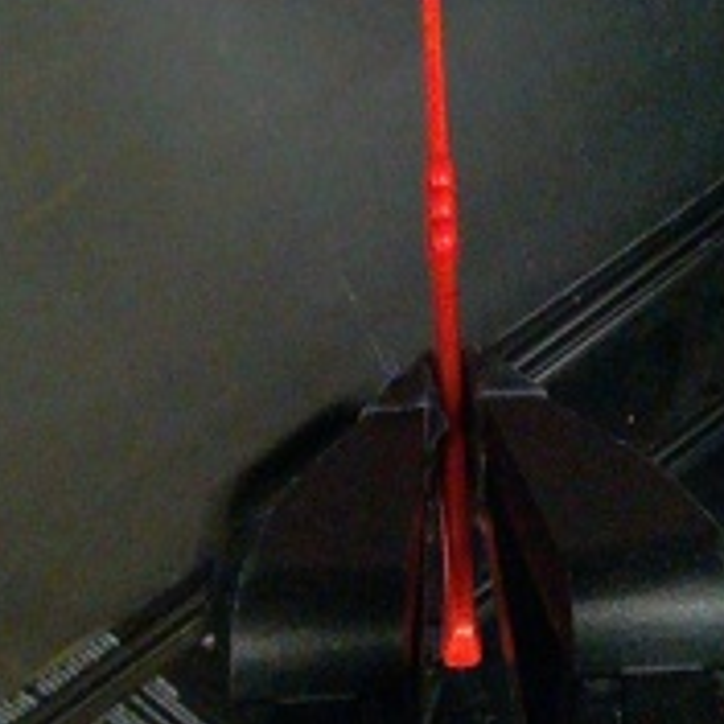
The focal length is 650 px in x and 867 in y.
> What's the camera depth reading for point (x=191, y=619)? Report lengths in cm.
45.1 centimeters
> I'm wondering how far point (x=322, y=623) is from point (x=191, y=619). Report lengths in cm.
40.7 centimeters
> Could you check which is nearer to the camera, point (x=549, y=483) or point (x=540, y=347)?
point (x=549, y=483)
> Work out how far point (x=606, y=14) is from the camera's viewpoint. Report lengths in cm.
32.4 centimeters
> Would point (x=322, y=623) be farther from the viewpoint than point (x=158, y=590)? (yes/no)
no
> Work out how far point (x=335, y=232) is from the camera's viewpoint. Report lengths in cm.
34.4 centimeters
